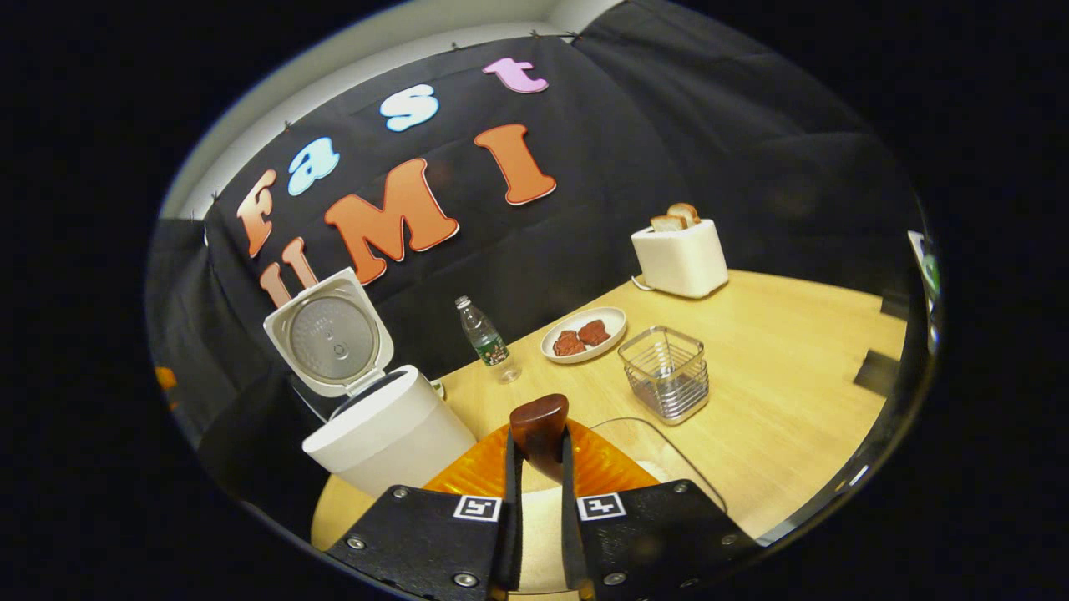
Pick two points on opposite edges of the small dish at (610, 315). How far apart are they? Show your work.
True size ≈ 19.6 cm
Edges: (541, 350), (626, 321)
Size in the image = sqrt((626 - 541)^2 + (350 - 321)^2) = 90 px
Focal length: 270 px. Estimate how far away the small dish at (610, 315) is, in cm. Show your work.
Depth = focal length * true size / size in the image = 270 * 19.6 / 90 = 58.8 cm
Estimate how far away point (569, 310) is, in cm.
79.5
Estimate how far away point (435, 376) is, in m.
0.779
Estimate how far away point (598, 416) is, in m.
0.329
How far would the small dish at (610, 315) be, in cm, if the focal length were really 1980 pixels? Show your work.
Depth = focal length * true size / size in the image = 1980 * 19.6 / 90 = 431.2 cm
